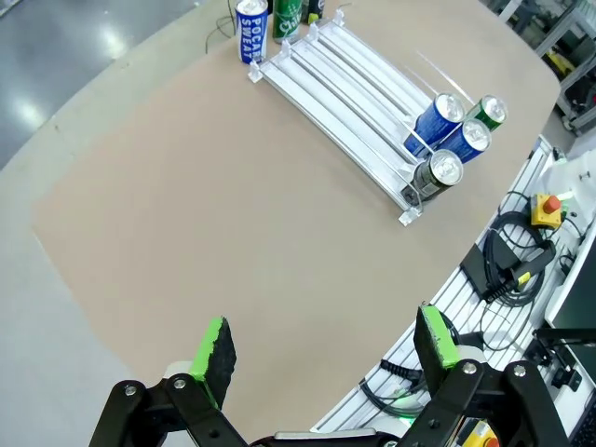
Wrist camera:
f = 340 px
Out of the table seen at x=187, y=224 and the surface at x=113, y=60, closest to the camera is the table seen at x=187, y=224.
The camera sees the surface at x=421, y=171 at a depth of 46 centimetres.
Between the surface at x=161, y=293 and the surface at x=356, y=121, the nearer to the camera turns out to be the surface at x=161, y=293.
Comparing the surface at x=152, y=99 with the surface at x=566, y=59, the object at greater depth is the surface at x=566, y=59.
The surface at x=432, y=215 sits 55 centimetres from the camera.
